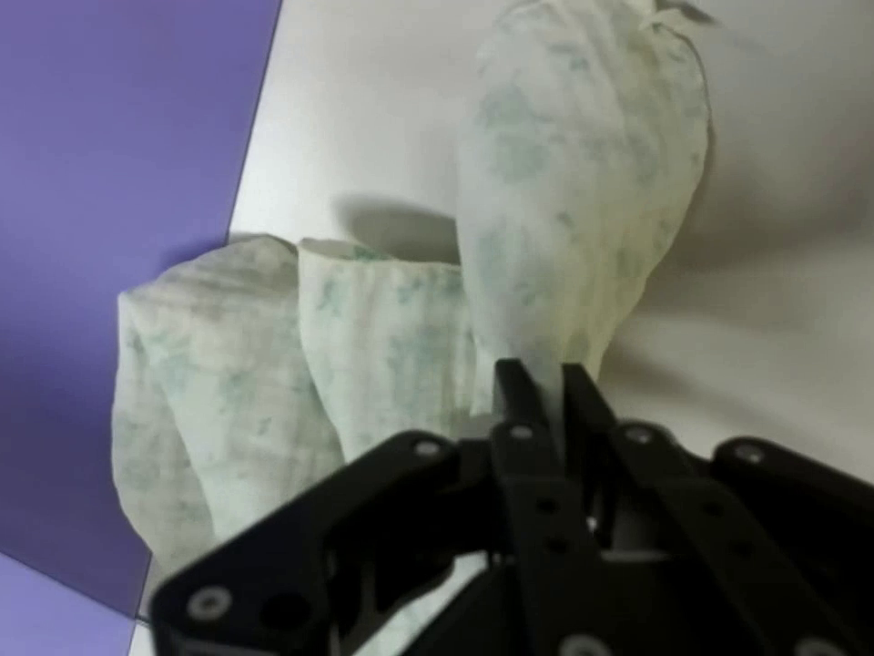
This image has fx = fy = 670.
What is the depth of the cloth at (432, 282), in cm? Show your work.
Actual size ≈ 21.2 cm
Opposite edges: (125, 508), (703, 84)
Apparent size = √((703 - 125)² + (508 - 84)²) = 717 px
Depth = focal length · actual size / apparent size = 670 · 21.2 / 717 = 19.8 cm
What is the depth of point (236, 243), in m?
0.21
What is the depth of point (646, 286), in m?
0.22
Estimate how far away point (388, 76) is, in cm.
18.7
